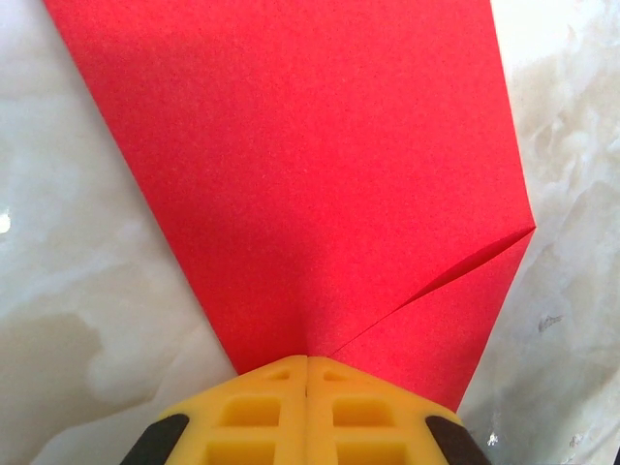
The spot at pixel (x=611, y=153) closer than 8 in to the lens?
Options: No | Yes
Yes

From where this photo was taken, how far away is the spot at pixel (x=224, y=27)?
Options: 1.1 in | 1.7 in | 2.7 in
2.7 in

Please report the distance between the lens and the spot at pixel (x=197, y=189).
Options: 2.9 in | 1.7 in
2.9 in

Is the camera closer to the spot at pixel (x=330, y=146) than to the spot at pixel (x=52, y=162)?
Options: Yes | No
No

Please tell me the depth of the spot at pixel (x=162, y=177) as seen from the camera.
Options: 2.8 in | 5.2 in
2.8 in

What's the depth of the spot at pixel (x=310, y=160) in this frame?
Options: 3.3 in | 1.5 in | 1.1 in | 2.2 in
3.3 in

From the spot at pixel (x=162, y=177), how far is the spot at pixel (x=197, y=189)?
0.3 in

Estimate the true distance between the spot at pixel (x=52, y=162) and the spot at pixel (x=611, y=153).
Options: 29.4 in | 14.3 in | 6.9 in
6.9 in

